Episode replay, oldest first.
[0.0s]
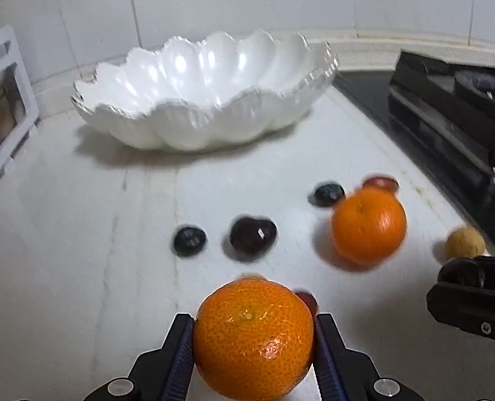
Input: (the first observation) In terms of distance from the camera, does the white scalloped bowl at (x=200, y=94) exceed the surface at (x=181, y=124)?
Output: Yes
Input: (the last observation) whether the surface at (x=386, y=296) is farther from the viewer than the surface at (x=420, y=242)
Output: No
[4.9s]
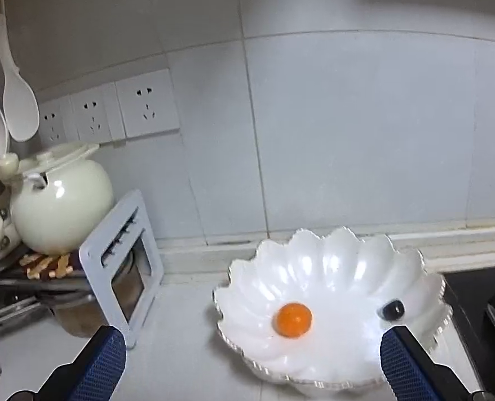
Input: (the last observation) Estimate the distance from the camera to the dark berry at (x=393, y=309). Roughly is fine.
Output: Approx. 40 centimeters
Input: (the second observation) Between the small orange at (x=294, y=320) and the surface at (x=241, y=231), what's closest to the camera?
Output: The small orange at (x=294, y=320)
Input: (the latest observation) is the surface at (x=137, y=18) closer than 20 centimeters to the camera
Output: No
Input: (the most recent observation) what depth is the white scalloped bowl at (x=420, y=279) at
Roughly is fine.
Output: Approx. 41 centimeters
